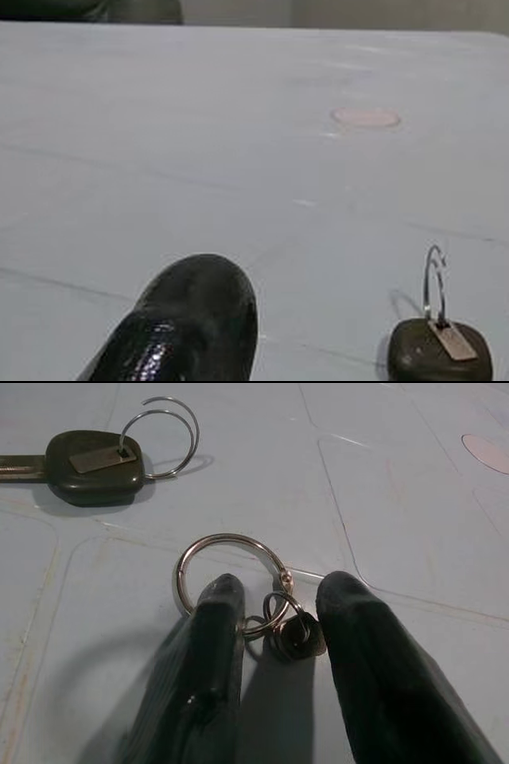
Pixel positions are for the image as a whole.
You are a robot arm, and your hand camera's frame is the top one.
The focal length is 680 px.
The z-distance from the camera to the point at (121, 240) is 0.304m.
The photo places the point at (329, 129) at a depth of 0.466m.
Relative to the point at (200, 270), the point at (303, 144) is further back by 0.336m.
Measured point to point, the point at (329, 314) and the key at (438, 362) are 0.053m apart.
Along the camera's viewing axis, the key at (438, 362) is 0.205m out.
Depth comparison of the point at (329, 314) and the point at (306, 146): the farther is the point at (306, 146).
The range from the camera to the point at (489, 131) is 0.480m.
